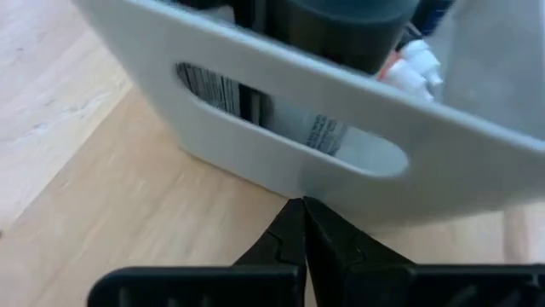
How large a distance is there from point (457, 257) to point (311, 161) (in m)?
0.085

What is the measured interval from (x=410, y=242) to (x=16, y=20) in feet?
0.775

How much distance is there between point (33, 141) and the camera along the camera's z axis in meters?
0.122

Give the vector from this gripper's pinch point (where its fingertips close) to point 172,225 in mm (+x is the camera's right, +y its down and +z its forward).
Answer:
(-51, 9, 1)

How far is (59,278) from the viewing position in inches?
3.89

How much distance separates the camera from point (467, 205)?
0.220 feet

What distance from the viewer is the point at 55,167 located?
0.118m

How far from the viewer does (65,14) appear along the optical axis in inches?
6.36

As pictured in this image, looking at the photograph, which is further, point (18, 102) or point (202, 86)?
point (18, 102)

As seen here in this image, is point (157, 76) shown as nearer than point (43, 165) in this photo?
Yes

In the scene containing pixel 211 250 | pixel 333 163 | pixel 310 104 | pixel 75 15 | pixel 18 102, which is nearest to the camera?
pixel 310 104

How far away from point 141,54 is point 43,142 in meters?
0.096

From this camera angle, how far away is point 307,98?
0.178ft

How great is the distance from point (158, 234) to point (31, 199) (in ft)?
0.179

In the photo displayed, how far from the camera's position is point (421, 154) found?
0.056m

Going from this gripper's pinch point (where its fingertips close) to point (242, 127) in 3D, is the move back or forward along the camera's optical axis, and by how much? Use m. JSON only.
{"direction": "back", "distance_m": 0.030}

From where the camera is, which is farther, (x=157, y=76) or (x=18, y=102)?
(x=18, y=102)

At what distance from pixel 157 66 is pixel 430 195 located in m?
0.074

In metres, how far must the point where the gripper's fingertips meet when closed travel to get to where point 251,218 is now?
0.021

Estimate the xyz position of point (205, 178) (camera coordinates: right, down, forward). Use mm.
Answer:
(-30, 10, 122)

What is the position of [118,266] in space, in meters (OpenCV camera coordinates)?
(-0.058, 0.041, 0.102)

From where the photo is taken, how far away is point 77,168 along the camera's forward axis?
0.119 metres

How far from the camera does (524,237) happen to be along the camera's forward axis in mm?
121

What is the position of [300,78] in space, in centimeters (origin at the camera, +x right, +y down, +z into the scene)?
(0.5, -1.4, 4.9)

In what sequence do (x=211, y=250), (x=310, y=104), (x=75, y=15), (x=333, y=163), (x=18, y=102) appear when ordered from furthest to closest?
1. (x=75, y=15)
2. (x=18, y=102)
3. (x=211, y=250)
4. (x=333, y=163)
5. (x=310, y=104)

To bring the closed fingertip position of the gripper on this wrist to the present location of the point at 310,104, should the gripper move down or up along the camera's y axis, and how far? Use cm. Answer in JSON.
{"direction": "up", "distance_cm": 3.0}

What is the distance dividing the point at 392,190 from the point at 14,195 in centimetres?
14.2
